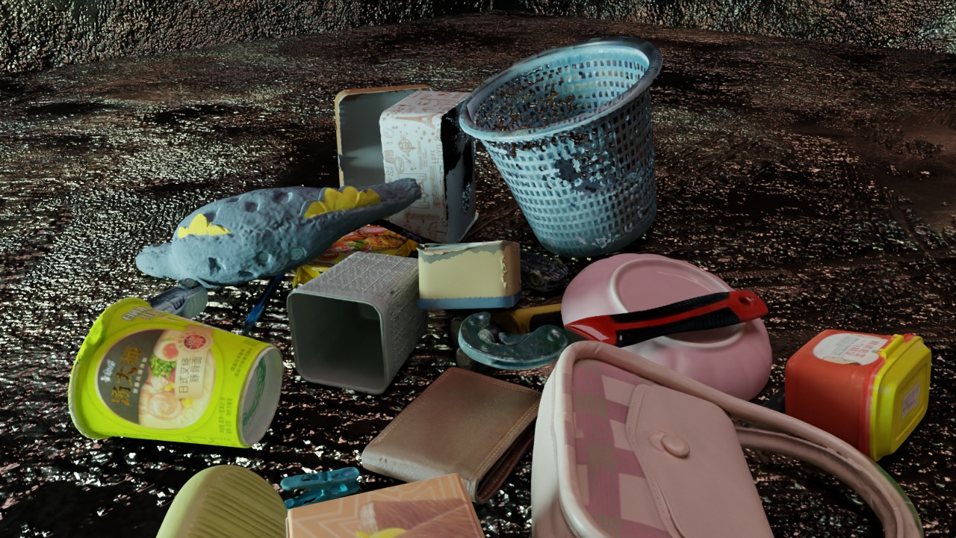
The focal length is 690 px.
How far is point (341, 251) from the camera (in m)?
0.760
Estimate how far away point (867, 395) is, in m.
0.484
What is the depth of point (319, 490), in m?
0.472
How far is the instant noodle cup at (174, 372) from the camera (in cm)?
53.1
